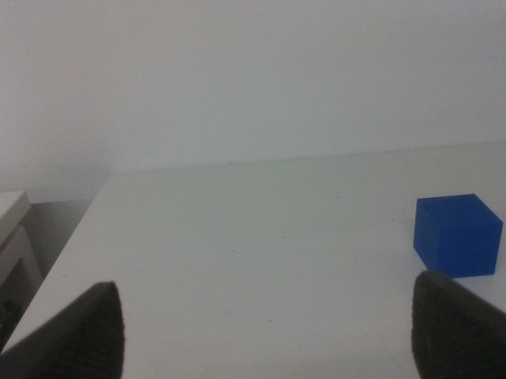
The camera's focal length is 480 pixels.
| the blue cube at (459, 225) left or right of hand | right |
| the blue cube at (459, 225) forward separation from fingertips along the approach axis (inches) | 9.3 |
